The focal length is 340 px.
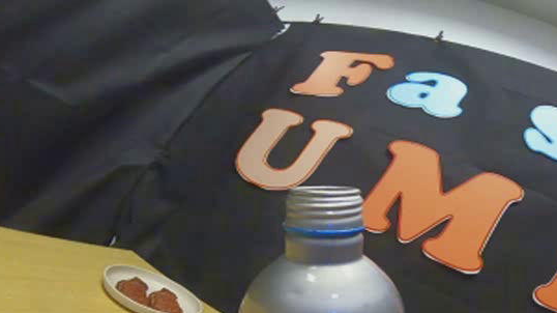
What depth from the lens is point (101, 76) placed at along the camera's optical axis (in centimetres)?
90.5

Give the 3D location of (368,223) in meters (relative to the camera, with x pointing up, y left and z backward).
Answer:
(-0.189, -0.225, -0.814)

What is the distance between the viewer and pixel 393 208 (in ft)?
2.643

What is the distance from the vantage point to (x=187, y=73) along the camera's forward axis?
114.9cm

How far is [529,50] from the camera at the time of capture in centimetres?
127.0

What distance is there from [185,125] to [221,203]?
37.7 cm

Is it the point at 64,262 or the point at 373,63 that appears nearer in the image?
the point at 64,262

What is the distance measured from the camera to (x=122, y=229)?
104.5 centimetres

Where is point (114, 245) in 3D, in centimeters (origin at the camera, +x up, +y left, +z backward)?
(-31.5, 56.8, -102.4)

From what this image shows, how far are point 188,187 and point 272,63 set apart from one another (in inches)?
23.30

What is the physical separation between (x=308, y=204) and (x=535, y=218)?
830 mm

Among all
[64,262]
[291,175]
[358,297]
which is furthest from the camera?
[291,175]

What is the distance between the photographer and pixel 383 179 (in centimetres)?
85.4

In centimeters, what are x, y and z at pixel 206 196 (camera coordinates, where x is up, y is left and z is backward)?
(-13.9, 23.1, -106.0)

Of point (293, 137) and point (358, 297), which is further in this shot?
point (293, 137)

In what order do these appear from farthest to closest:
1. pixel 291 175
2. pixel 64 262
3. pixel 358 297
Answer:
pixel 291 175 → pixel 64 262 → pixel 358 297

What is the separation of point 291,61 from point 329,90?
9.68 inches

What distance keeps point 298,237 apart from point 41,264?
1.986 feet

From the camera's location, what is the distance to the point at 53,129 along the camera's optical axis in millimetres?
829

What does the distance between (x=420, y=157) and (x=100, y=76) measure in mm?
954

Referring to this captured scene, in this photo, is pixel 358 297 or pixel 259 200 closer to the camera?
pixel 358 297

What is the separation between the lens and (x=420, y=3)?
1.576 meters

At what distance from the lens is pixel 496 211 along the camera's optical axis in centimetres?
69.7
